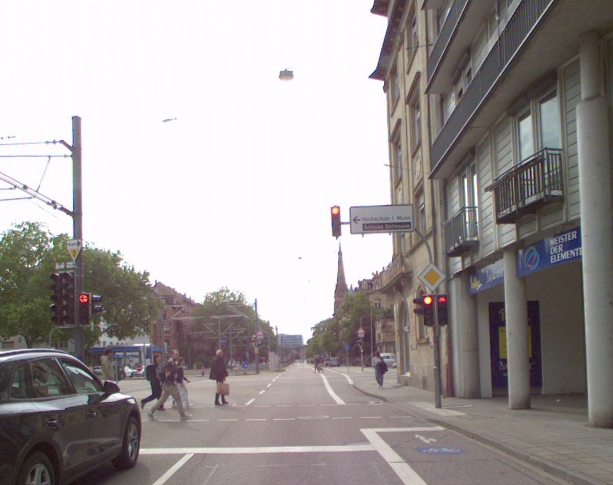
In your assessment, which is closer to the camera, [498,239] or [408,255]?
[498,239]

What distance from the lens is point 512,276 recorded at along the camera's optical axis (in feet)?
44.4

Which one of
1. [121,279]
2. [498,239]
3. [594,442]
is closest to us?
[594,442]

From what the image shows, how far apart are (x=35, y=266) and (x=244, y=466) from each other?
7575cm

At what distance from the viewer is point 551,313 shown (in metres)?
17.2

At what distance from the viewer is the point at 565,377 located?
16.7m

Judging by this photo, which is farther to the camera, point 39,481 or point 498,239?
point 498,239

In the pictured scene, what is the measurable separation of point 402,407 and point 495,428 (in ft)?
18.7

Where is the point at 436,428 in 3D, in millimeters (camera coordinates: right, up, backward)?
(2566, -3614, -10321)

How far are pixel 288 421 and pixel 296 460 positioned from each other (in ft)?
15.4

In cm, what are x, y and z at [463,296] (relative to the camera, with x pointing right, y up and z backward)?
(489, -173, -1718)

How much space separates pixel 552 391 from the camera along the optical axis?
16650 mm

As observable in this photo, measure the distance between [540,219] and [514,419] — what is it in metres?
4.25

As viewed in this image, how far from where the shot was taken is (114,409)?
6.62 meters

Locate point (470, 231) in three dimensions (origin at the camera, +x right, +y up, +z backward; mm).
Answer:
(4669, 214, -15989)

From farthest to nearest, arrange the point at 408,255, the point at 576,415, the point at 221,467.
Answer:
the point at 408,255
the point at 576,415
the point at 221,467

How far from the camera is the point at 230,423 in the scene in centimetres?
1176

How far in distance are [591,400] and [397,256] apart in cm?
1416

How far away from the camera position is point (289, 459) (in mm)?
7477

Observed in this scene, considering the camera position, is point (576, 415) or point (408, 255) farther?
point (408, 255)

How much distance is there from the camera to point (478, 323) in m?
17.1

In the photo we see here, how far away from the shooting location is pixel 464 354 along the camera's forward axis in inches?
662

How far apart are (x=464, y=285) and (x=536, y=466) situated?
10.8 m
